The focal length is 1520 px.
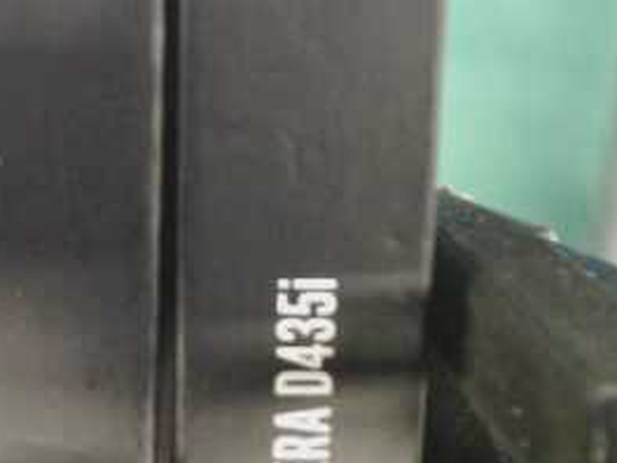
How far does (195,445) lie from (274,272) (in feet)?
0.053

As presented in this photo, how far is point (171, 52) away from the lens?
0.111 m

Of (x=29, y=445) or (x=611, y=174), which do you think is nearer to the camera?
(x=29, y=445)

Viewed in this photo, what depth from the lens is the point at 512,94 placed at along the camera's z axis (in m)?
0.430

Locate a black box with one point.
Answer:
(104, 99)

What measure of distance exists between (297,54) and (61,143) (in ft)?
0.061

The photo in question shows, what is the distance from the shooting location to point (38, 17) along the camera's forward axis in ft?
0.355

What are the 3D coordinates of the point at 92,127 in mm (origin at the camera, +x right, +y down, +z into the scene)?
(-16, -8, 112)

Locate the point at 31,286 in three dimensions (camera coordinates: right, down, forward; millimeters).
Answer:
(-21, 4, 116)

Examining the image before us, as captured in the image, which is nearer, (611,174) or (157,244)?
(157,244)

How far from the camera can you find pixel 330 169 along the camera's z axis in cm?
11.5

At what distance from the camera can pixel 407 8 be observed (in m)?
0.111

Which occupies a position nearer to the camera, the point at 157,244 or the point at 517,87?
the point at 157,244

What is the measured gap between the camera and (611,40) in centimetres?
42.2

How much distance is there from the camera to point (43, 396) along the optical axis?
0.392 feet

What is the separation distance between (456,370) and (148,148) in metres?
0.034

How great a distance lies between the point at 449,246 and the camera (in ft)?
0.428
